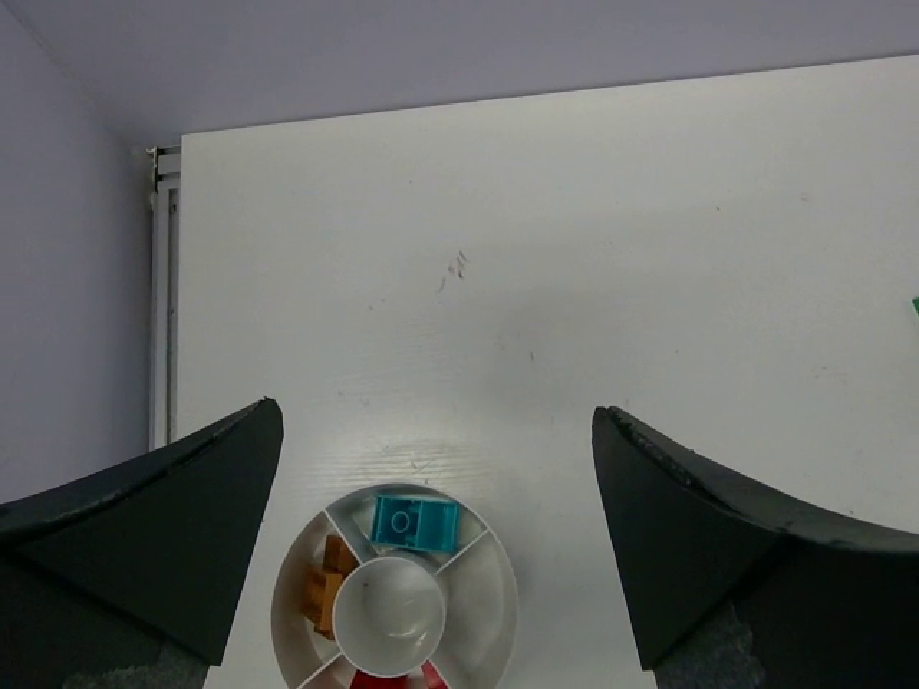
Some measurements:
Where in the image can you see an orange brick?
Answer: column 330, row 583
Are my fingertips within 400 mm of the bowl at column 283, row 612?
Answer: Yep
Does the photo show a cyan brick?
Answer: Yep
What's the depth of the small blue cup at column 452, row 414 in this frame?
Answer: Can't see any small blue cup
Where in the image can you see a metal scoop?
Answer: Can't see any metal scoop
